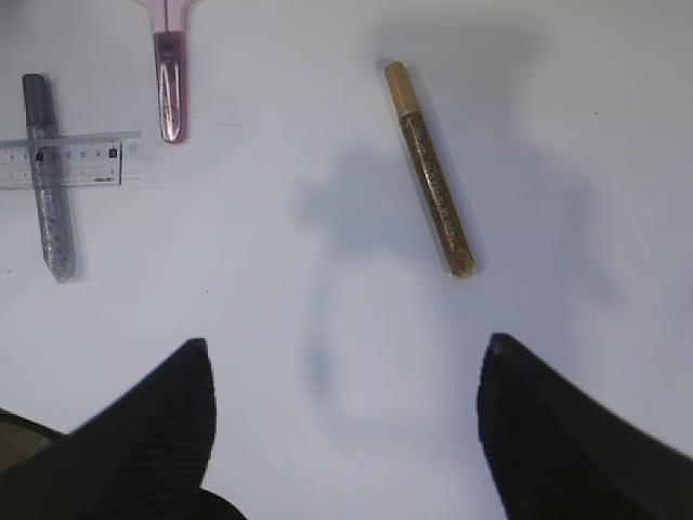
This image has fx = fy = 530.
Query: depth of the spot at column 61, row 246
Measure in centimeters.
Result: 32.1 centimeters
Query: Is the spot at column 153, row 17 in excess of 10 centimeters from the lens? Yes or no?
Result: yes
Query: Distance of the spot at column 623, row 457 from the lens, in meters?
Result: 0.072 meters
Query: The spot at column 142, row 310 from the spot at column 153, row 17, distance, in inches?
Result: 7.2 inches
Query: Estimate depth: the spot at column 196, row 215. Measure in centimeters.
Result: 32.4 centimeters
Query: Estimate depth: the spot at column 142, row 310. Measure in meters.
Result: 0.323 meters
